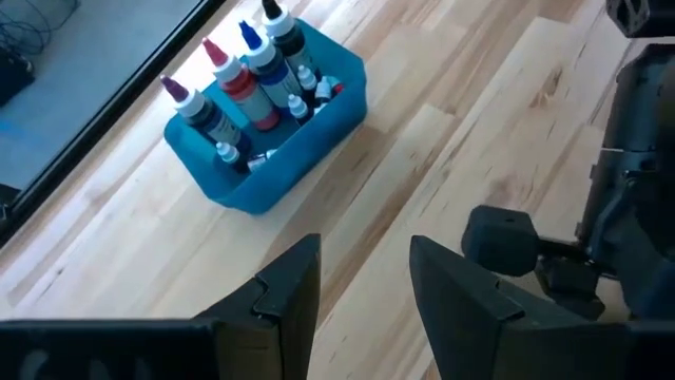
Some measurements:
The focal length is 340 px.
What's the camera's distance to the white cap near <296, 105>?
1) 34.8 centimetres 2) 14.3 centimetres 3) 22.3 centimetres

1

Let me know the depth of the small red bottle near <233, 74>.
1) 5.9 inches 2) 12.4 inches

2

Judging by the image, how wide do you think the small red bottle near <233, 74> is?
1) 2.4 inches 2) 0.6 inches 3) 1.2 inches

3

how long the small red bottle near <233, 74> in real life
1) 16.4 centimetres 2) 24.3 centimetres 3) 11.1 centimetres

3

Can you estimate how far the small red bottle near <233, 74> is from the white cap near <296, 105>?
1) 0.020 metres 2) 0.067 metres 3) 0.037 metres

2

